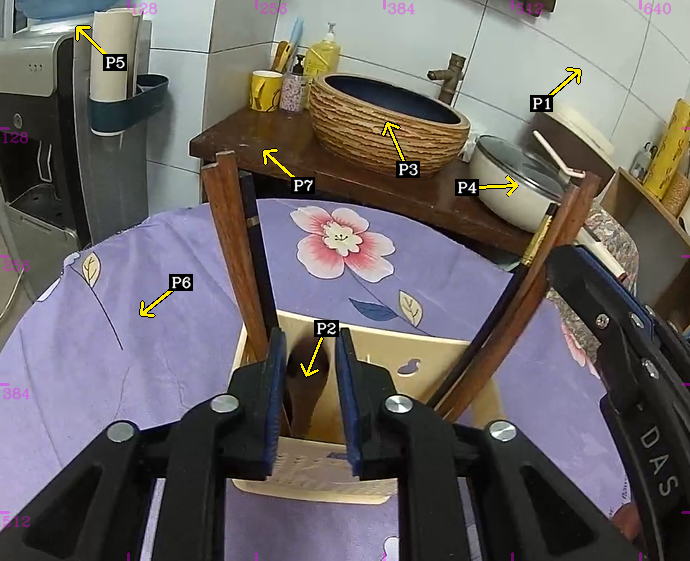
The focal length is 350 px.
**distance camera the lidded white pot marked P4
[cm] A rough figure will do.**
The camera is 61cm from the lidded white pot marked P4.

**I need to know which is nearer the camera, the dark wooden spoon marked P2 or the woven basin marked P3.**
I'd say the dark wooden spoon.

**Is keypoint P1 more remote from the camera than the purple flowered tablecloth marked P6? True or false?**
true

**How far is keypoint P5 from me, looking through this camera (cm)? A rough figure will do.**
Maybe 33cm.

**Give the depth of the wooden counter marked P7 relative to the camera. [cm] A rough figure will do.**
About 66cm.

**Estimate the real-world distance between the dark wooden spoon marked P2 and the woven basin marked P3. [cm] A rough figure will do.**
Estimated: 54cm.

